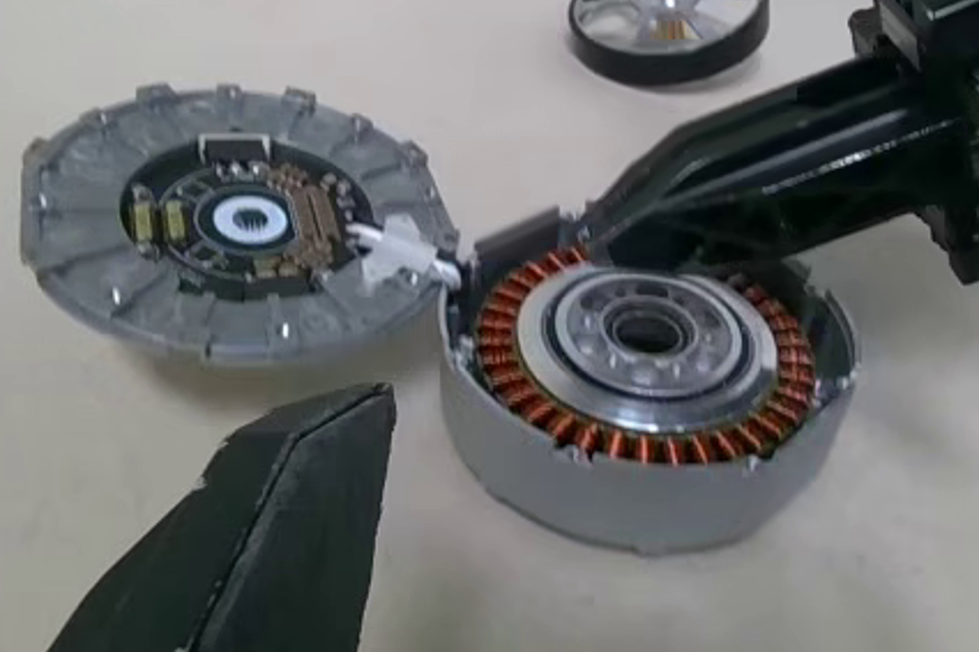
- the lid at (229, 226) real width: 8 cm.
